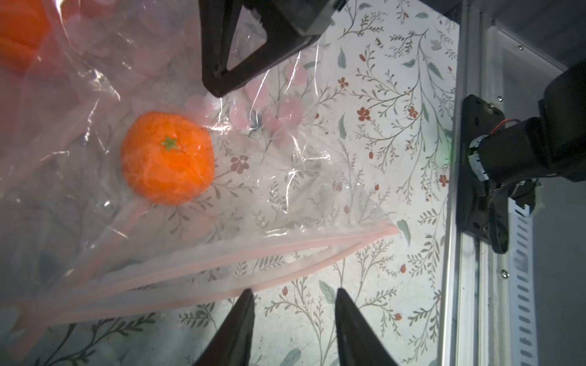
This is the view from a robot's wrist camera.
### Specify the displacement of the fingertips to the orange at pixel (165, 150), resolved along the gripper's left-right, up-down and forward-back axes. Tell me briefly.
It's 0.085m to the left, 0.044m up and 0.069m forward.

### Is the bag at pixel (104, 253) left or right of the gripper, and by how much? Tell me briefly.
0.145m to the left, approximately.

### In the direction the fingers point, how far is the bag ahead of the jaws? Tell me briefly.
0.056m.

